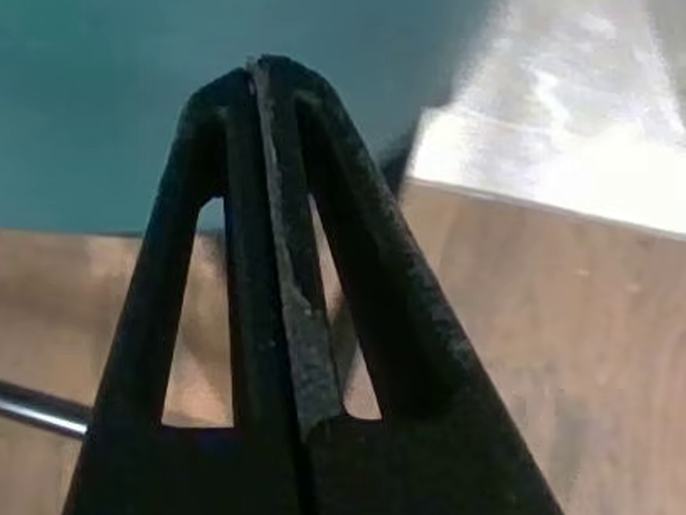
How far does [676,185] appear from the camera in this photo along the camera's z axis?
88.5 centimetres

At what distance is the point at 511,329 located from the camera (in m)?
0.836

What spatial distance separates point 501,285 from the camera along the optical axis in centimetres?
84.7

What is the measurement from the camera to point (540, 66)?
0.914 metres

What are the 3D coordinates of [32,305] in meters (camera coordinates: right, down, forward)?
(-0.239, 0.038, 0.822)

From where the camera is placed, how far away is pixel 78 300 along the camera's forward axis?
32.53 inches

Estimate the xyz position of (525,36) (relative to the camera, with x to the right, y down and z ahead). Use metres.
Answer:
(0.148, -0.184, 0.923)

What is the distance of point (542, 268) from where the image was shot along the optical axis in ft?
2.802

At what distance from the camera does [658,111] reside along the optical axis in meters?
0.904

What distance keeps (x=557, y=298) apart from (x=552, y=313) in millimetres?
13

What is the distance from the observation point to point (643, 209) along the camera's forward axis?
0.876 m

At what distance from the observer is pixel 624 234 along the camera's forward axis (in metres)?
0.868

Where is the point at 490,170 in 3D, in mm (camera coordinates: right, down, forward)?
(112, -69, 879)
